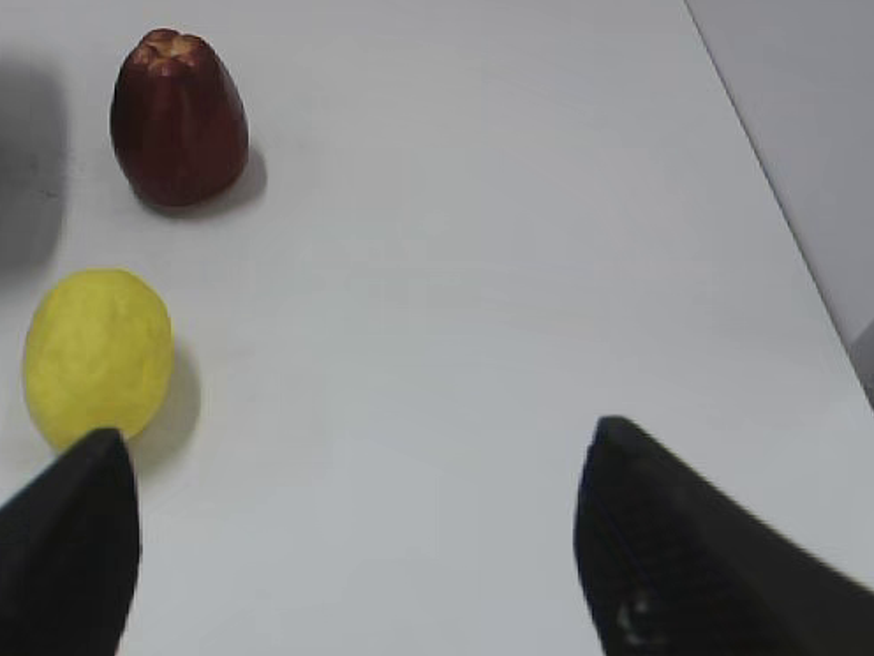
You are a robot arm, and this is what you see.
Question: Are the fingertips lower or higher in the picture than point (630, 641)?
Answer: higher

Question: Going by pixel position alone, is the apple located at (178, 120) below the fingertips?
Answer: no

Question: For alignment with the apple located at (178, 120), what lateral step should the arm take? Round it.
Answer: left by 8 cm

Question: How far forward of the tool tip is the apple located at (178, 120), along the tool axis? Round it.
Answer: around 32 cm

